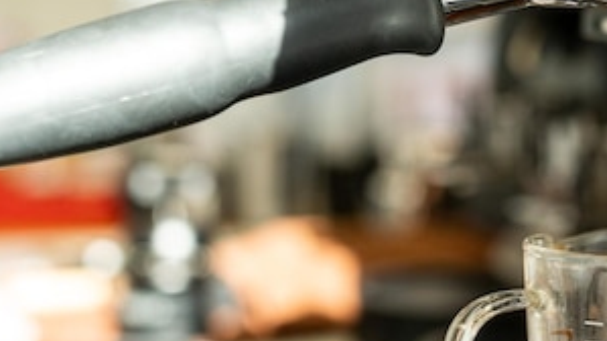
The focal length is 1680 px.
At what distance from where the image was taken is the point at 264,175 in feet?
10.0

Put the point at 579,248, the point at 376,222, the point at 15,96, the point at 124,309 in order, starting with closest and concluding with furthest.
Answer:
the point at 15,96 → the point at 579,248 → the point at 124,309 → the point at 376,222

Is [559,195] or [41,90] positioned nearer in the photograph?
[41,90]

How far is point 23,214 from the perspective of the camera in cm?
276

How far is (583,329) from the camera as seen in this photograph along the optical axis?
24.1 inches

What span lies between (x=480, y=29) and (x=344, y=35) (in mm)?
2432

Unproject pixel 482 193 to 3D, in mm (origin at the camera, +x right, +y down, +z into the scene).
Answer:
(271, 35, 2538)

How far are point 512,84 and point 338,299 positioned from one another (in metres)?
0.88

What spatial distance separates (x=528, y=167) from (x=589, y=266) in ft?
6.64

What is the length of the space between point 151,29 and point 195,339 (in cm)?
127

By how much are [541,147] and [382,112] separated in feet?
2.32

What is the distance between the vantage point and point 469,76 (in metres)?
3.18

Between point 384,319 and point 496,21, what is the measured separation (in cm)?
114

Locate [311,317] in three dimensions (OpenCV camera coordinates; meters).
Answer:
(0.01, 0.16, 1.84)

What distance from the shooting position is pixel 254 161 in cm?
306

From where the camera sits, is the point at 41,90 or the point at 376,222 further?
the point at 376,222

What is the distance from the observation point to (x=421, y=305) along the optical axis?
1.73m

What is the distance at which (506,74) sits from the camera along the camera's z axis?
8.98 ft

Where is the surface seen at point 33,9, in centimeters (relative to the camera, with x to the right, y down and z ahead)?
(-86, -51, 540)

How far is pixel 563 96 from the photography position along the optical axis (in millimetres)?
2504

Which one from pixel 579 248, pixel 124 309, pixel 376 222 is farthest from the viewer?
pixel 376 222

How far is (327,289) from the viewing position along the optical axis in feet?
6.47

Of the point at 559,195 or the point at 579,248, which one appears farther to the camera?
the point at 559,195
